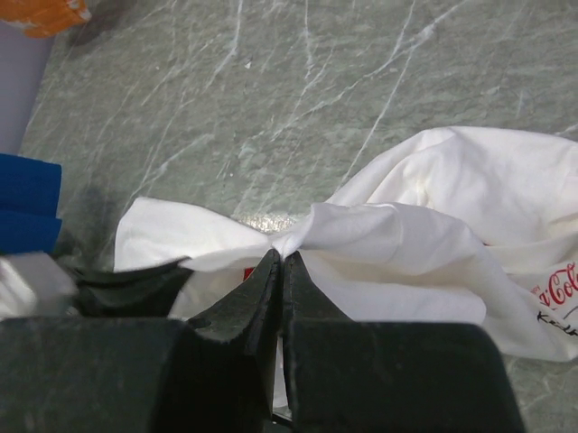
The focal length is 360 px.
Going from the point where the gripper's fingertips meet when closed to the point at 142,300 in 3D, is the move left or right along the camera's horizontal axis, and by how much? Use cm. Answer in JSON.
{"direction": "left", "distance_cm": 12.1}

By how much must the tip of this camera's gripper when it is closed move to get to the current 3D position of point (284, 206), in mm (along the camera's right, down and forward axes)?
(-10, -29, 265)

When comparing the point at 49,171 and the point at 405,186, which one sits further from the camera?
the point at 49,171

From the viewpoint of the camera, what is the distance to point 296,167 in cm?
42.0

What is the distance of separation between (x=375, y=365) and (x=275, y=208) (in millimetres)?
390

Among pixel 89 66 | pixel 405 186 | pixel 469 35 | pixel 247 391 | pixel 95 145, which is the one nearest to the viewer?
pixel 247 391

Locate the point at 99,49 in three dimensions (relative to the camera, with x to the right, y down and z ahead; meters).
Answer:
(-0.363, -0.305, 0.645)

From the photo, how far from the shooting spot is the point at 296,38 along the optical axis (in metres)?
0.463

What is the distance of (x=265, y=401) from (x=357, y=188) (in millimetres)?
293

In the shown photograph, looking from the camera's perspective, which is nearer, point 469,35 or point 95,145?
point 469,35

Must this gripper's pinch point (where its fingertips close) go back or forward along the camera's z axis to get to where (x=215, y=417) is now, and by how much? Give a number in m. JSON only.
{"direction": "back", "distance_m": 0.102}

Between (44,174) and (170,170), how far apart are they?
15.6 centimetres

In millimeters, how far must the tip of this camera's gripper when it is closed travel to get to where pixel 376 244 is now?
55

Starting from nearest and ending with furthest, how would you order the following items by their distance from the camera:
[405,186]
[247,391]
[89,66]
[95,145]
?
1. [247,391]
2. [405,186]
3. [95,145]
4. [89,66]

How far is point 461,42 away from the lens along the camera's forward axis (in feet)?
1.221

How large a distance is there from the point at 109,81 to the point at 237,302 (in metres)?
0.658

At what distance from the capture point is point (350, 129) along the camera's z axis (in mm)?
402

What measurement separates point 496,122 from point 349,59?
0.182 metres

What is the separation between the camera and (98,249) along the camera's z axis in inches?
20.70

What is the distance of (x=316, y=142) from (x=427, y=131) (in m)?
0.128

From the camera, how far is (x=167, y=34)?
1.882ft

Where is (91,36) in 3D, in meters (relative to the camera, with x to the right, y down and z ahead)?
(-0.390, -0.340, 0.666)

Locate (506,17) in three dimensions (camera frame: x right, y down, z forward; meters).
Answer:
(0.215, -0.203, 0.360)

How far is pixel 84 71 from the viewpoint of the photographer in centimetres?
64.9

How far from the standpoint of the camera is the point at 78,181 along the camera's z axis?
582 mm

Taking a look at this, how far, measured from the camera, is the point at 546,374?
283 mm
